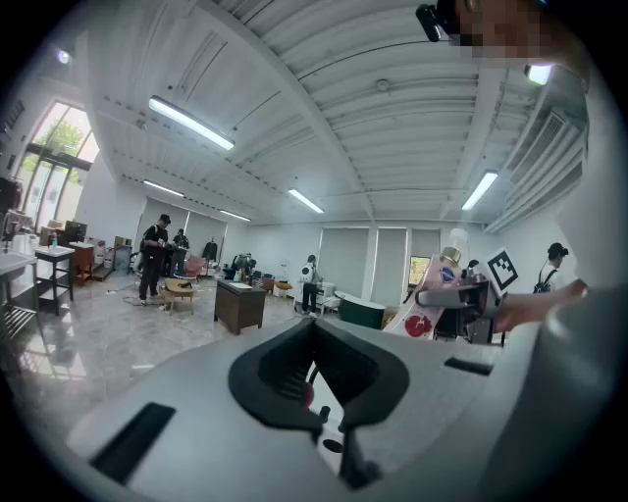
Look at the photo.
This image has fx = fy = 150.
pixel (397,216) distance from lens: 367 centimetres
pixel (332,276) distance from lens: 463 centimetres
pixel (298,152) distance from lens: 210 centimetres
pixel (199,269) distance from lens: 484 centimetres
